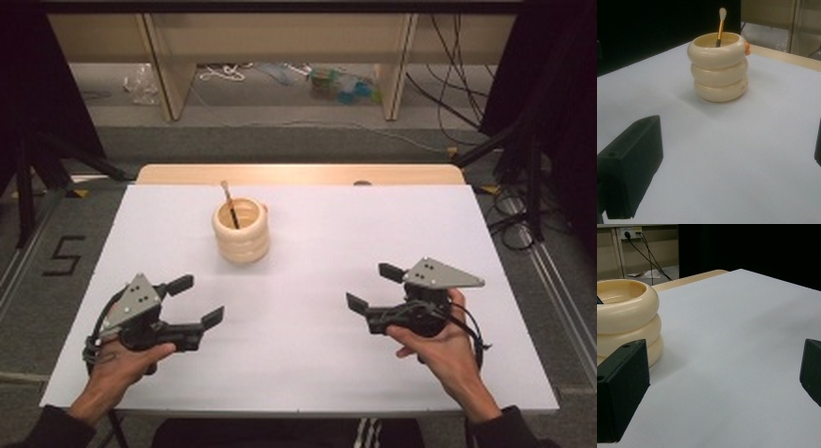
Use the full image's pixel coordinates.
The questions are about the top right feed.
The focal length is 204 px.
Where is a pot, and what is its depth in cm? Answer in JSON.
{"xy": [719, 67], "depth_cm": 31.9}
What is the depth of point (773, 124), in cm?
31.0
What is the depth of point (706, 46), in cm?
37.7
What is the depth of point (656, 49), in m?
1.011
